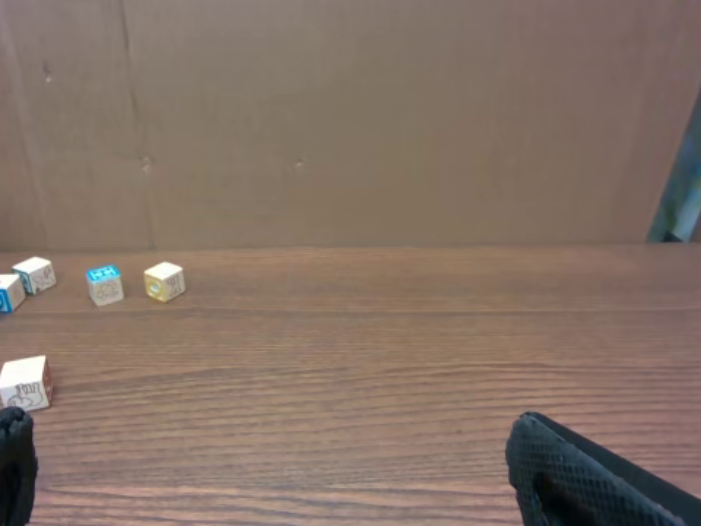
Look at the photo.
How much is the width of the small cube at (164,282)? I'd put it at 4.0 cm.
What's the range from the camera to the small cube at (164,282)? The depth is 50.1 cm.
Depth of the white cube at (34,271) from the viewer? About 52.3 cm.
